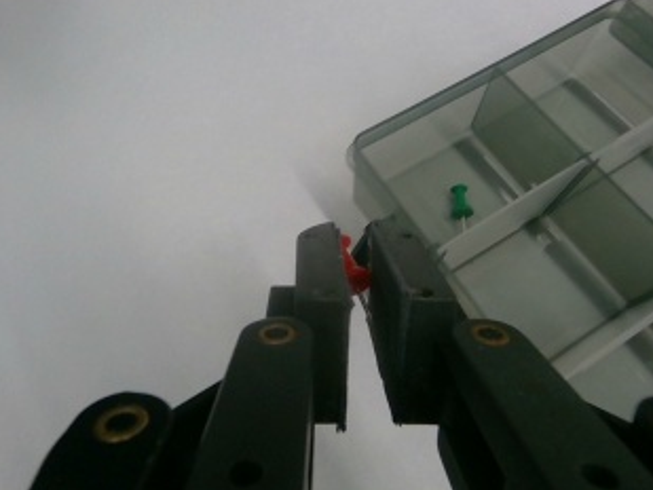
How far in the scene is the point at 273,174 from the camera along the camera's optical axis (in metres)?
0.200

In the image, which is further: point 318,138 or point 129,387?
point 318,138

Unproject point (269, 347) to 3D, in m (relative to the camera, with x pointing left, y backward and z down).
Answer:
(0.009, -0.068, 0.015)

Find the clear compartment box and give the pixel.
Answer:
(594,222)

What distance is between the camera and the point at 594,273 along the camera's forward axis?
0.179 meters

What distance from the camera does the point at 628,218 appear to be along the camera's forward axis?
6.03 inches

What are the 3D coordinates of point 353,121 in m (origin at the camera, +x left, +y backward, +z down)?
(-0.012, -0.210, -0.057)

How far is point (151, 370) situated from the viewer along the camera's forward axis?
16.8 centimetres

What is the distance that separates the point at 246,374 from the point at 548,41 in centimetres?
17.9

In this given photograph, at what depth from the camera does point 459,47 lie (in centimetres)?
22.6

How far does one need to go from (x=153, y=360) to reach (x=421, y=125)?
13.5cm

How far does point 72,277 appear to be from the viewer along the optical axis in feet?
0.599

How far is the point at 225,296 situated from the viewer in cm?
17.9

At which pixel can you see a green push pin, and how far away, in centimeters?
(461, 201), 18.8 centimeters

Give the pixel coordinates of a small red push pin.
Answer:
(351,269)

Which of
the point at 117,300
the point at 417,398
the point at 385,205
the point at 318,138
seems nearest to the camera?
the point at 417,398

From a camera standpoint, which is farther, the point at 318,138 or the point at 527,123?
the point at 318,138

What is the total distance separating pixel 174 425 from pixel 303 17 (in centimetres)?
22.6

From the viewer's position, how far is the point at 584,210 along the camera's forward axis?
0.552 ft

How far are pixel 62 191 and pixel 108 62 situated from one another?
7.4cm
